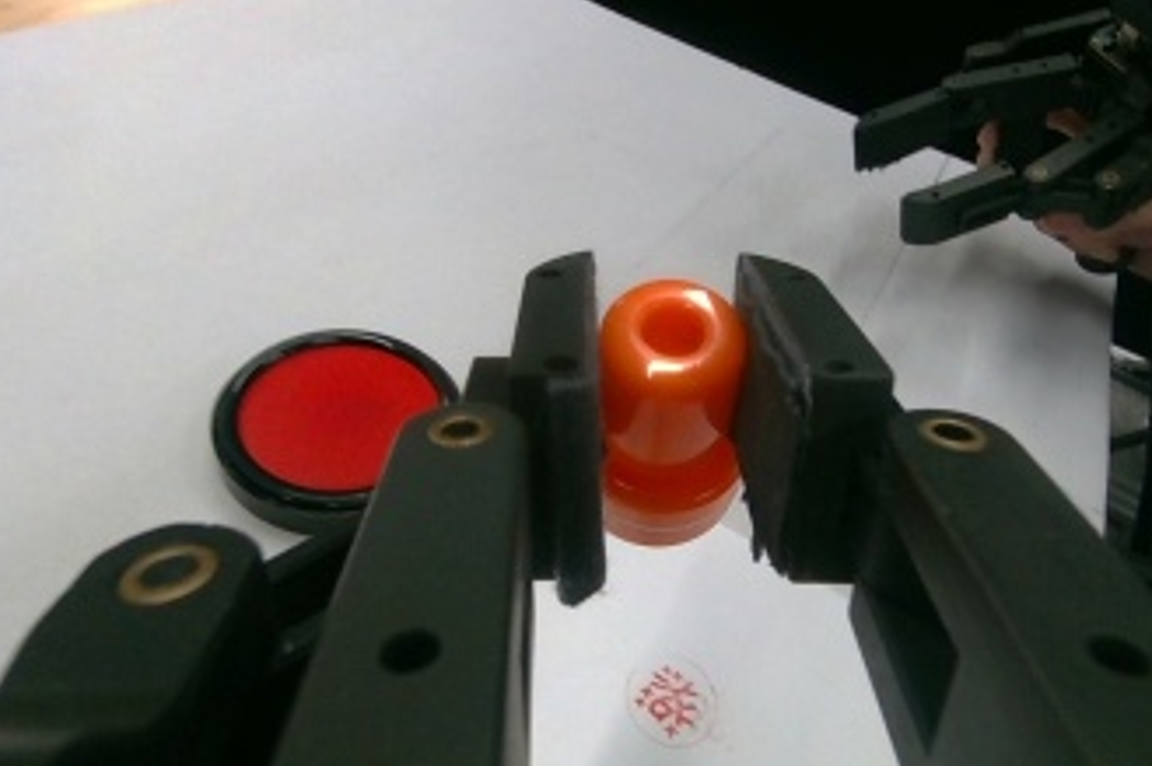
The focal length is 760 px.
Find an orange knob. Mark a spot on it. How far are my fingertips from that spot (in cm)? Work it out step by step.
Where the fingertips would meet: at (646, 359), depth: about 10.8 cm
Orange knob: at (670, 327), depth: about 10.2 cm
Ahead = object depth - fingertip depth = 10.2 - 10.8 = -0.6 cm
Right of the fingertips: about 0.3 cm
Down from the fingertips: about -0.4 cm
Straight-line distance = sqrt(ahead^2 + right^2 + down^2) = sqrt((-0.6)^2 + 0.3^2 + (-0.4)^2) = 0.8 cm
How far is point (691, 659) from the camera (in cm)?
20.1
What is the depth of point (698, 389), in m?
0.098
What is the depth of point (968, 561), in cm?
6.0
